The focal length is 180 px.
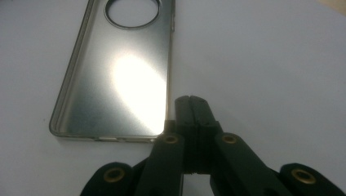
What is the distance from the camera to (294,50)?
0.160m

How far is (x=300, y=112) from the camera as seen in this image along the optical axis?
0.441 feet

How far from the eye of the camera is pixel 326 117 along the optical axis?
13.3cm

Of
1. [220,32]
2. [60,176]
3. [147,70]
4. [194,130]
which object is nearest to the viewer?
[194,130]

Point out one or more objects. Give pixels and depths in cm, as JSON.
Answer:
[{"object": "grey translucent phone case", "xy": [118, 77], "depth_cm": 14.3}]

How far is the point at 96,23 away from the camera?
16.7cm

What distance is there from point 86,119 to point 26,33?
0.108 metres

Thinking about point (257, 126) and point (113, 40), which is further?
point (113, 40)

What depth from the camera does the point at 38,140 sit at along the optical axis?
121 millimetres

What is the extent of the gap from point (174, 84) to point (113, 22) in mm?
88

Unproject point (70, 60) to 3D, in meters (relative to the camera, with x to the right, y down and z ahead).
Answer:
(-0.086, -0.031, 0.149)

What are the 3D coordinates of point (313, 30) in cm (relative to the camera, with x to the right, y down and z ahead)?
(13.7, -6.5, 17.1)

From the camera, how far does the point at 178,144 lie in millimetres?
64

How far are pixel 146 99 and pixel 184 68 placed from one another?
1.62 inches

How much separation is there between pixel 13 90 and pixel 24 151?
5.1 centimetres

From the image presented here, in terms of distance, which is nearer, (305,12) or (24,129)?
(24,129)

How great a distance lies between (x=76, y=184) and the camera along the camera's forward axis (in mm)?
110

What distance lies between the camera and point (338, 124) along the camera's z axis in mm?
131
